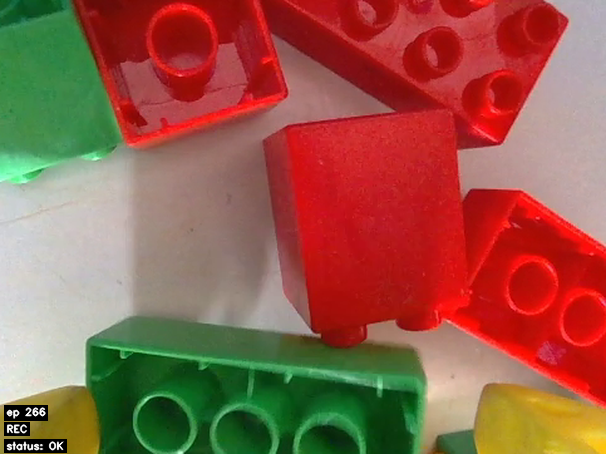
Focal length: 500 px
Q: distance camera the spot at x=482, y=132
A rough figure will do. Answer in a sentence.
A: The scene depth at the spot at x=482, y=132 is 11cm.
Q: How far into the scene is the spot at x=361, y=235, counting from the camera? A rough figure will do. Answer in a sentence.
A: The spot at x=361, y=235 has a depth from the camera of 9cm.
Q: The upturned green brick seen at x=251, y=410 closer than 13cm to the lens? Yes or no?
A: Yes
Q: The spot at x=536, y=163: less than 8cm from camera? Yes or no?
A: No
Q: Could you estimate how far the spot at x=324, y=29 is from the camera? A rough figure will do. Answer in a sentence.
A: The camera is separated from the spot at x=324, y=29 by 10cm.
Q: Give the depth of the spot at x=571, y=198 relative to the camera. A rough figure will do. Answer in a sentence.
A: The range from the camera to the spot at x=571, y=198 is 13cm.
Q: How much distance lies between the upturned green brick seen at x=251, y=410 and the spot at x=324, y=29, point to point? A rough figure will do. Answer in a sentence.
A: The distance separating the upturned green brick seen at x=251, y=410 and the spot at x=324, y=29 is roughly 8cm.
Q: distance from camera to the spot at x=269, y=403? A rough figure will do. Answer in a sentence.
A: The distance from the camera to the spot at x=269, y=403 is 10cm.
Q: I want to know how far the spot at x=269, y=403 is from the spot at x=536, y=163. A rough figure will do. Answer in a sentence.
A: Between the spot at x=269, y=403 and the spot at x=536, y=163, the distance is 9cm.
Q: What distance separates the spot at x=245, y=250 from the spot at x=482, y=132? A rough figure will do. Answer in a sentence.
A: The straight-line distance between the spot at x=245, y=250 and the spot at x=482, y=132 is 6cm.
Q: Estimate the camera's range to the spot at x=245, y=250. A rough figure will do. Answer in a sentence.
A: The scene depth at the spot at x=245, y=250 is 12cm.
